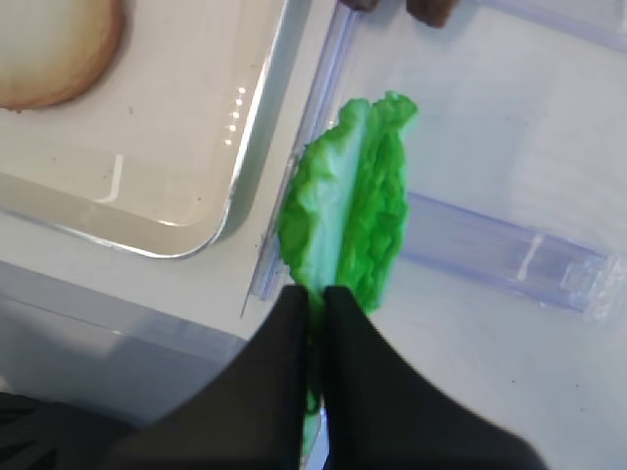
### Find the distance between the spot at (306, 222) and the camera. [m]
0.124 m.

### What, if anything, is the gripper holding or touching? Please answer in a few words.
A green lettuce leaf

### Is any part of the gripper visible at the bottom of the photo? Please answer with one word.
Yes

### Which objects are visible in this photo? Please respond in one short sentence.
The photo shows a green leaf, a pale tray containing a round bun-like item, clear plastic pieces, and some brown items at the top edge.

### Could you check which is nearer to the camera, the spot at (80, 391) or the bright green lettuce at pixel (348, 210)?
The bright green lettuce at pixel (348, 210).

